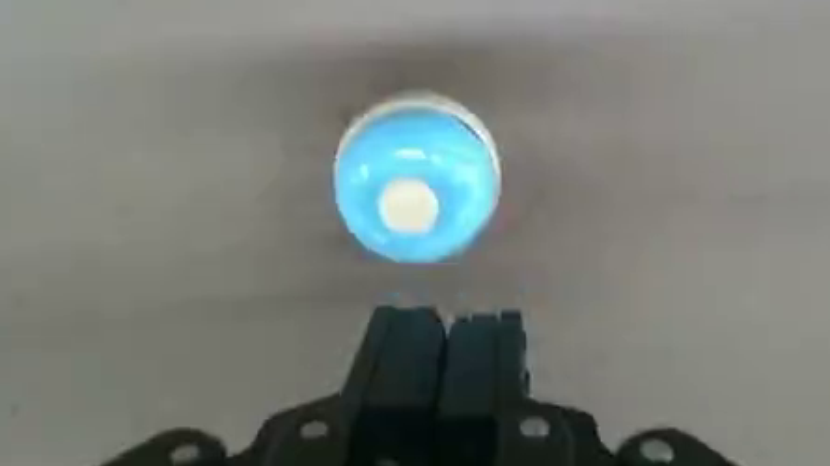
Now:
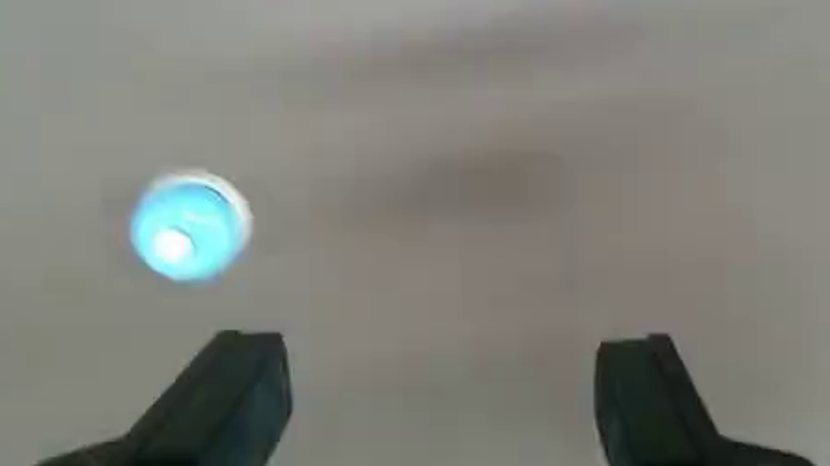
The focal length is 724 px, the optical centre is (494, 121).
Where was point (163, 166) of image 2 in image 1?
[381, 87]
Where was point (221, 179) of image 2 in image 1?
[475, 118]
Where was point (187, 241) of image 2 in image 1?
[432, 200]
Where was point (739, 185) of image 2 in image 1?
out of view
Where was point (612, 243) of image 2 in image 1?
out of view
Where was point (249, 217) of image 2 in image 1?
[500, 177]
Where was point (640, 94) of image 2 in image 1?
out of view
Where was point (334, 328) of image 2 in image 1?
[599, 358]
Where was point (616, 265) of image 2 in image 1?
out of view
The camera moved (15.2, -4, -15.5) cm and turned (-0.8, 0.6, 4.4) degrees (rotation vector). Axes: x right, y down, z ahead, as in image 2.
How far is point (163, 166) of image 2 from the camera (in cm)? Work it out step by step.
Match in image 1: (381, 87)
Lens distortion: small
With the camera's turn undone = (381, 87) rotated by (0.8, -0.6, -4.4) degrees = (370, 86)
Shift in x = 370 − 163 = 207 px
Pixels from centre = 370 − 494 = -124 px
Depth = (focal length × move right − pixels from centre × move ahead) / shift = (724 × 15.2 − (-124) × (-15.5)) / 207 = (11004.8 − 1922) / 207 = 9082.8 / 207 = 43.9 cm
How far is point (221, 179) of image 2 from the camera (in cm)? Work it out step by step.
Match in image 1: (475, 118)
Lens distortion: small
With the camera's turn undone = (475, 118) rotated by (0.8, -0.6, -4.4) degrees = (467, 110)
Shift in x = 467 − 221 = 246 px
Pixels from centre = 467 − 494 = -27 px
Depth = (focal length × move right − pixels from centre × move ahead) / shift = (724 × 15.2 − (-27) × (-15.5)) / 246 = (11004.8 − 418.5) / 246 = 10586.3 / 246 = 43.0 cm
